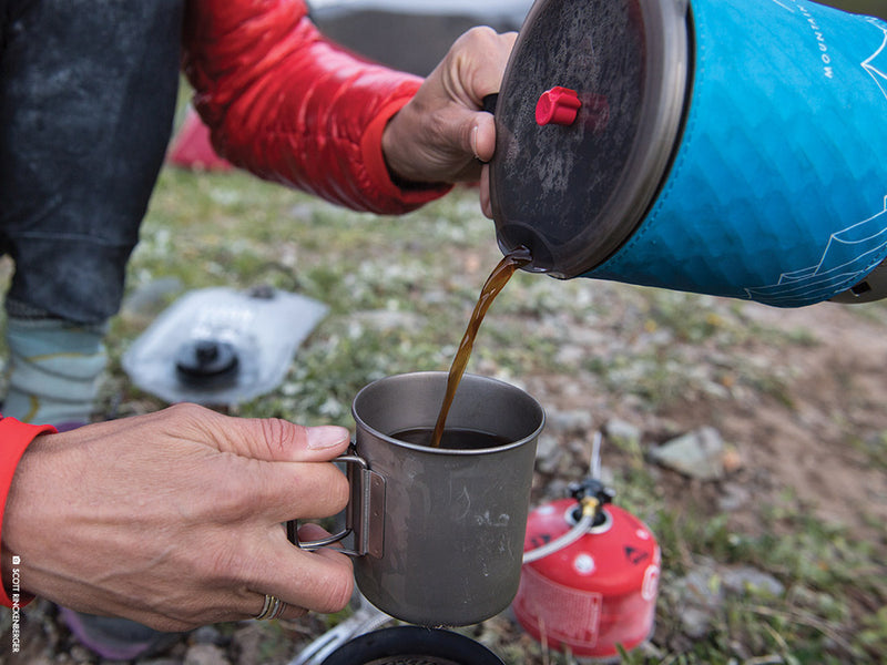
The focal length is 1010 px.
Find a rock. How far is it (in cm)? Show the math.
Pixel: (693, 454)
Opposite edges: (650, 454), (723, 454)
Apparent span = 723 - 650 = 73 px
Actual span: about 5.6 cm
Distance from the camera = focal length * actual span / apparent span = 1010 * 5.6 / 73 = 77.5 cm
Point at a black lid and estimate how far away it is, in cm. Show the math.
Pixel: (206, 364)
Opposite edges: (175, 361), (238, 366)
Apparent span = sqrt((238 - 175)^2 + (366 - 361)^2) = 63 px
Actual span: about 5.0 cm
Distance from the camera = focal length * actual span / apparent span = 1010 * 5.0 / 63 = 80.2 cm
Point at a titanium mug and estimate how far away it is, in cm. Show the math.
Pixel: (438, 498)
Opposite edges: (425, 624), (445, 374)
Apparent span = sqrt((445 - 425)^2 + (624 - 374)^2) = 251 px
Actual span: about 10.9 cm
Distance from the camera = focal length * actual span / apparent span = 1010 * 10.9 / 251 = 43.9 cm
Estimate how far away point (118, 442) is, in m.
0.41
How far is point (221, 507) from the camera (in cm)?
40.8
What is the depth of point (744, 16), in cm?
40.9
